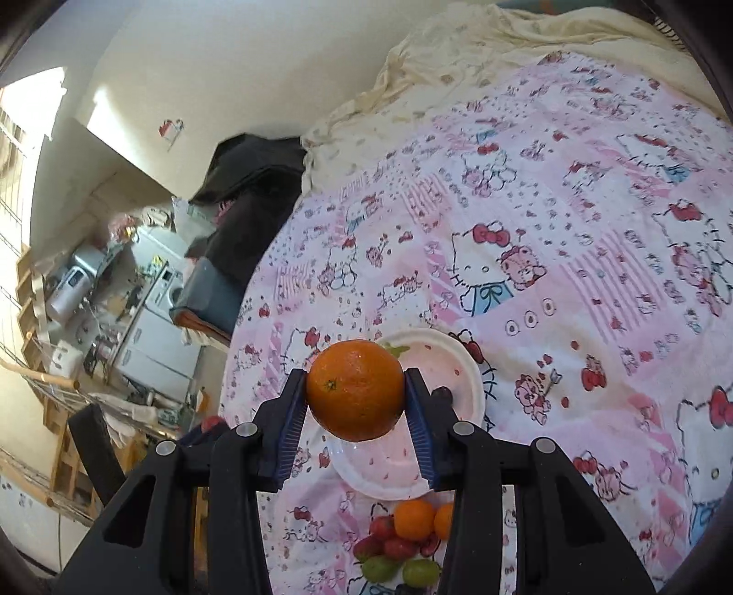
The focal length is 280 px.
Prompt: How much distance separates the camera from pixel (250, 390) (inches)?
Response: 18.7

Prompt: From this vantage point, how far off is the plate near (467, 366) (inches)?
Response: 10.5

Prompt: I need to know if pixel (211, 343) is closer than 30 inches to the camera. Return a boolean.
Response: false

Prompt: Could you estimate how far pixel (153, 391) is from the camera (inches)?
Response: 76.2

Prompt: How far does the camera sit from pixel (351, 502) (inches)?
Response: 10.6

